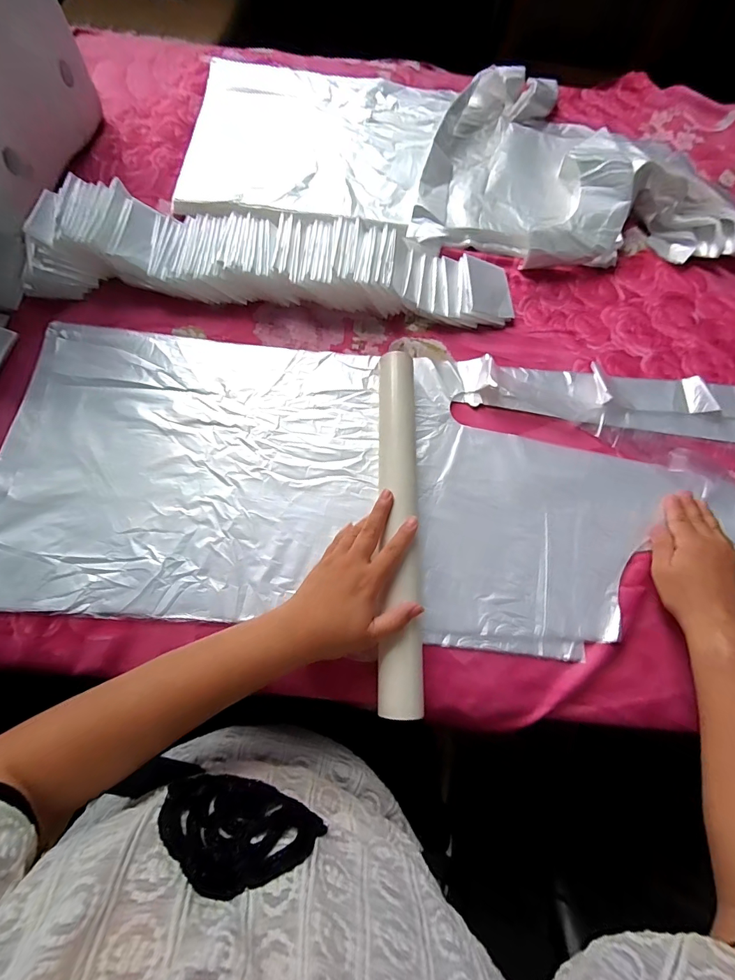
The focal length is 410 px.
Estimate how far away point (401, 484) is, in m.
0.392
